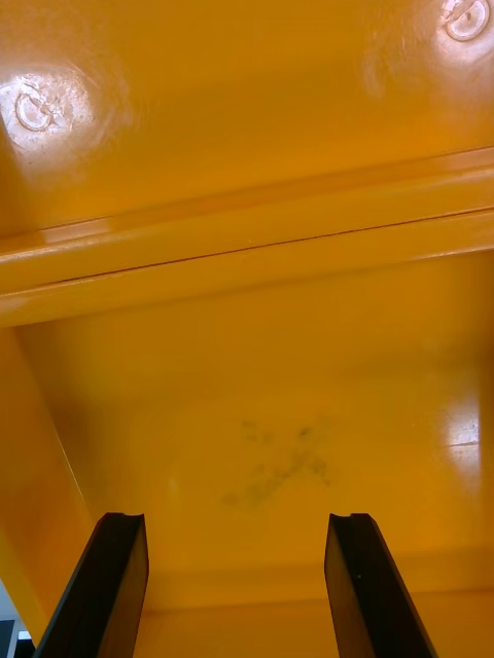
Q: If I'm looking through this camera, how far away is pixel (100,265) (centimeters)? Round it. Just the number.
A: 16
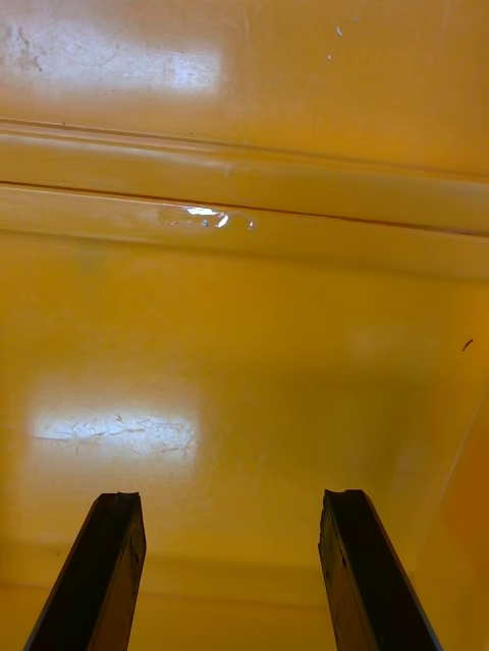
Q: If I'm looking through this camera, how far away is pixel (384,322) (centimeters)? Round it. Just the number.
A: 21
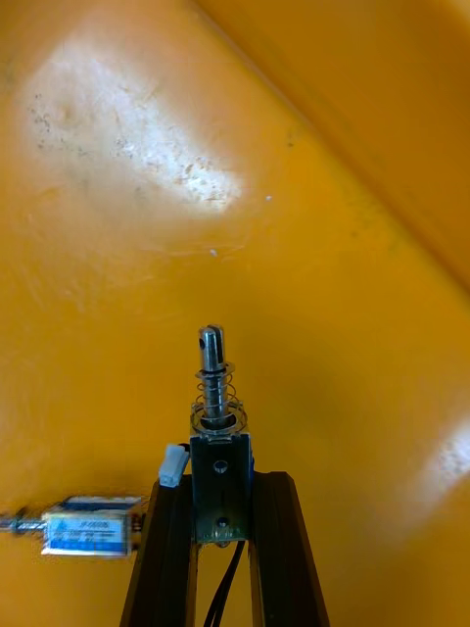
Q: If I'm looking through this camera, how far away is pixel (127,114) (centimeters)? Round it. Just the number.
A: 13
